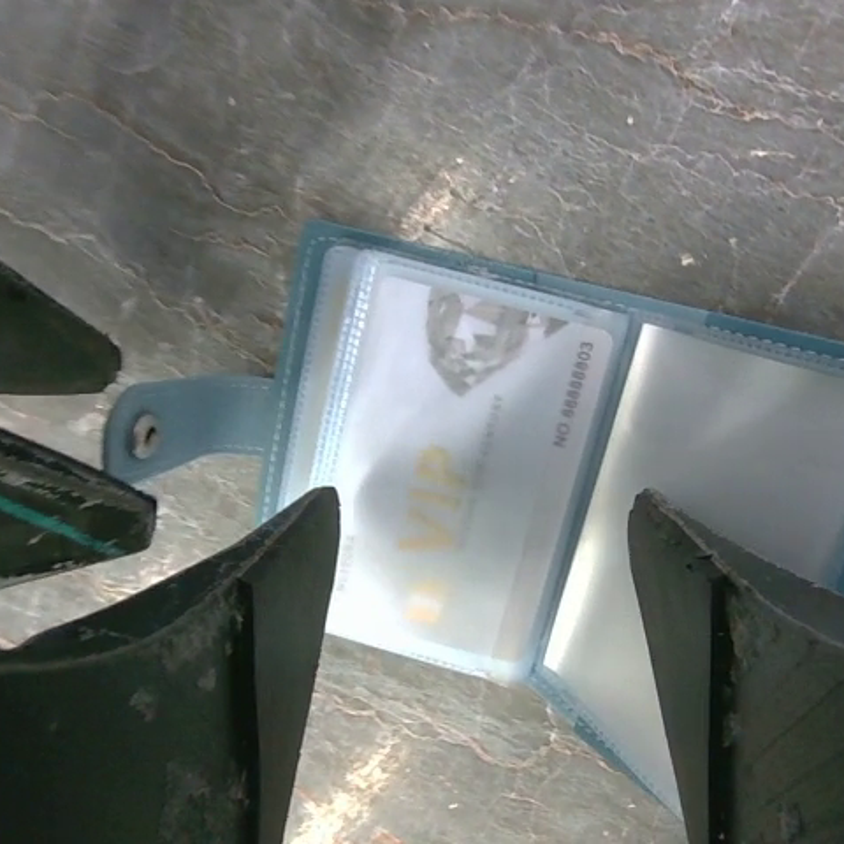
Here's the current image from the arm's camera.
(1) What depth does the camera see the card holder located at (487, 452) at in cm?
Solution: About 16.0 cm from the camera.
